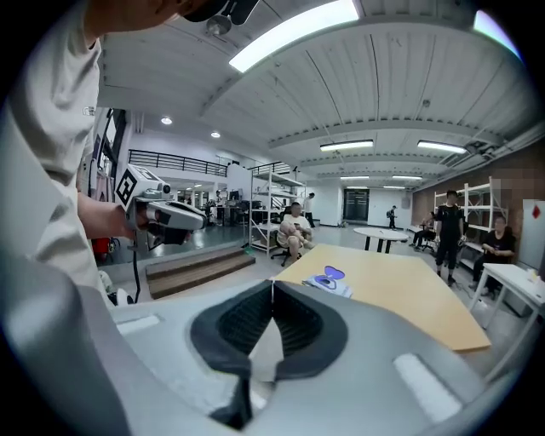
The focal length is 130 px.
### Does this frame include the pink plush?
No

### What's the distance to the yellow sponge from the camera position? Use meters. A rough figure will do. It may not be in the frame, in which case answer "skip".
skip

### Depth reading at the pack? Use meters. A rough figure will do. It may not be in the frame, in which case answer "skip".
About 0.5 m

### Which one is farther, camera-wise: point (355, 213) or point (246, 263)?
Point (355, 213)

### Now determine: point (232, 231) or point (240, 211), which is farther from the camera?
Point (240, 211)

